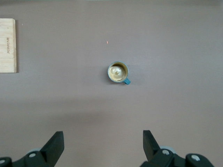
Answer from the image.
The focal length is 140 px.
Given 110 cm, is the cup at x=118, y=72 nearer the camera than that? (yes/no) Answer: yes
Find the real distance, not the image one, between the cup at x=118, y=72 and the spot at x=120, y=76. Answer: 1.9 cm
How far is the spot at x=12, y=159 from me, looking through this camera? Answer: 63.1 cm
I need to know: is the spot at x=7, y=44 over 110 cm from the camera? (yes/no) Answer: no
